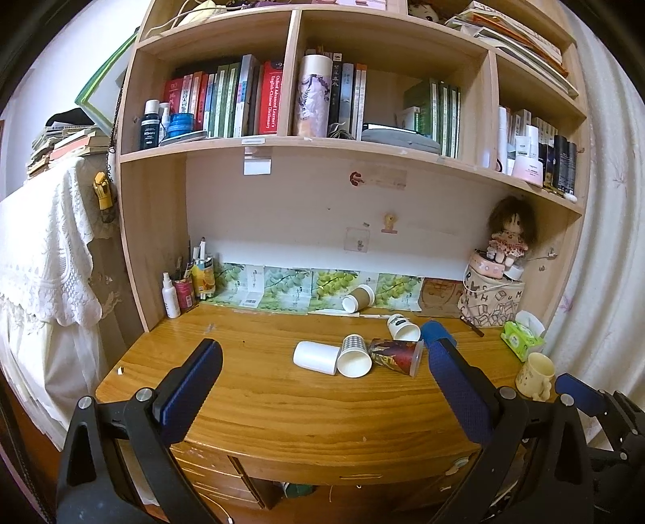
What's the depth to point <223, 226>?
around 73.7 centimetres
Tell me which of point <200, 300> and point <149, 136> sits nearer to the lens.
point <149, 136>
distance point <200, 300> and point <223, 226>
around 25.0 centimetres
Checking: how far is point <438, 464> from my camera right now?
around 31.8 centimetres
